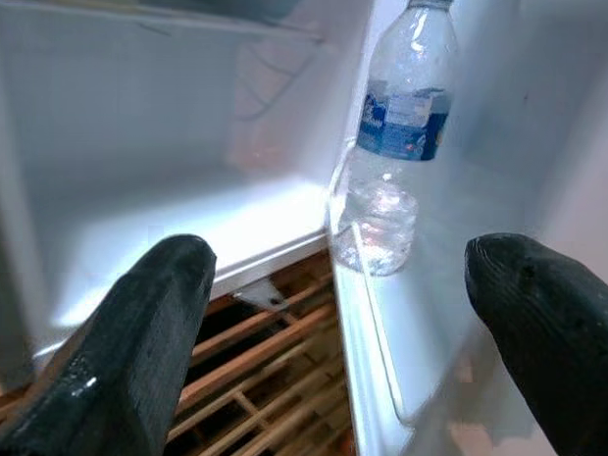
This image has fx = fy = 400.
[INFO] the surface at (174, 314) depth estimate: 0.074 meters
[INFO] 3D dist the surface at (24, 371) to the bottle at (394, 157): 0.285 meters
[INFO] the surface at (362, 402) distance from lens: 0.226 meters
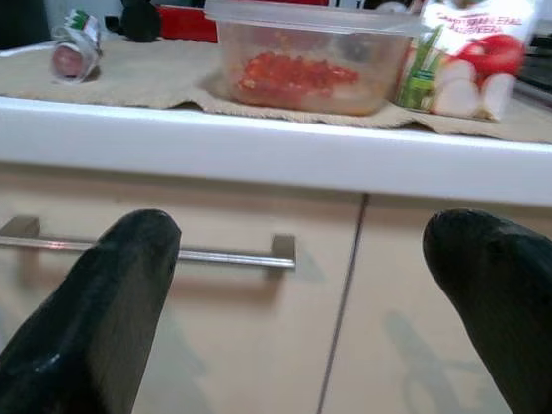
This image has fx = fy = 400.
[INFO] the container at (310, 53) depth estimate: 0.239 meters
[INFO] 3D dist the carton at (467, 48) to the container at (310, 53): 0.102 meters
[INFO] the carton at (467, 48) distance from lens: 0.253 meters
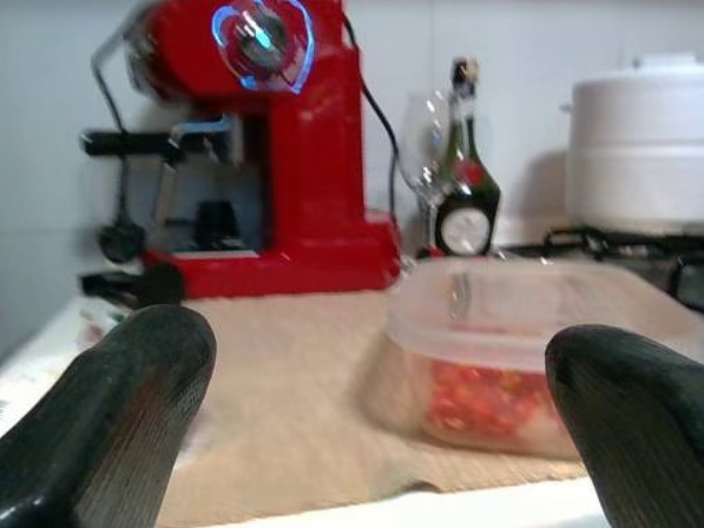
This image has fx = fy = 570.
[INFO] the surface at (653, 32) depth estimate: 0.861 meters
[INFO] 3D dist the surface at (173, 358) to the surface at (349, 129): 0.501 meters
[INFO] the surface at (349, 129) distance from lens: 0.562 meters
